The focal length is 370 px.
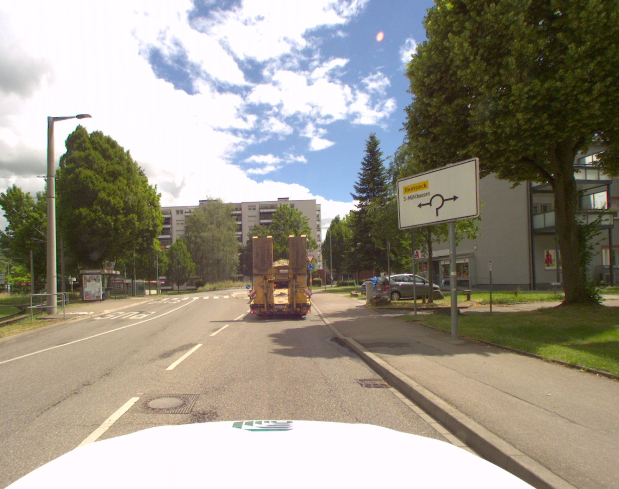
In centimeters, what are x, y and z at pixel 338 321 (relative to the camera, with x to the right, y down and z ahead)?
(98, 290, 1414)

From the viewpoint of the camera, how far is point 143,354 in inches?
295

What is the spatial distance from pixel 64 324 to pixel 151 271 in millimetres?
32774

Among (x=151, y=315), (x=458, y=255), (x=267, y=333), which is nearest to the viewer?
(x=267, y=333)

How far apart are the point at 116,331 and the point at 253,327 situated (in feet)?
14.9

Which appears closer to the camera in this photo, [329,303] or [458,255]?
[329,303]

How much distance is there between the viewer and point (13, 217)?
145 feet

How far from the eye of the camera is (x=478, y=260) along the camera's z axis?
99.8 ft

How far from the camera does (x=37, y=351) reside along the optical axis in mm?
7528

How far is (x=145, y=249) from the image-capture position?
34609 millimetres

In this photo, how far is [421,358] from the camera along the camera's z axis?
6.88 metres

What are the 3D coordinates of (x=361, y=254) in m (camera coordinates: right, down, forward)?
(4.89, 1.09, 38.49)

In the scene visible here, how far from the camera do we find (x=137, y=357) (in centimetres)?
711

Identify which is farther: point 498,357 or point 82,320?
point 82,320

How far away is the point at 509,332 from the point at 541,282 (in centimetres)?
1997

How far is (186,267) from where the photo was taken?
2651 inches

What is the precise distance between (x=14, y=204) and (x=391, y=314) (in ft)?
166

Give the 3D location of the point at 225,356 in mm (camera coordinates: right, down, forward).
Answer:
(-1806, 2320, 7484)

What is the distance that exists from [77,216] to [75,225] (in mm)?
1802

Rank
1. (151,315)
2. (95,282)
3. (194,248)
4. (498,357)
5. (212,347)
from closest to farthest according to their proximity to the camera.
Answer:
(498,357) → (212,347) → (151,315) → (95,282) → (194,248)

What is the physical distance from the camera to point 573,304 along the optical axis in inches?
534

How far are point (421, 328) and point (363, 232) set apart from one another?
2867 cm

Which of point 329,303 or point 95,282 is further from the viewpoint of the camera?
point 95,282
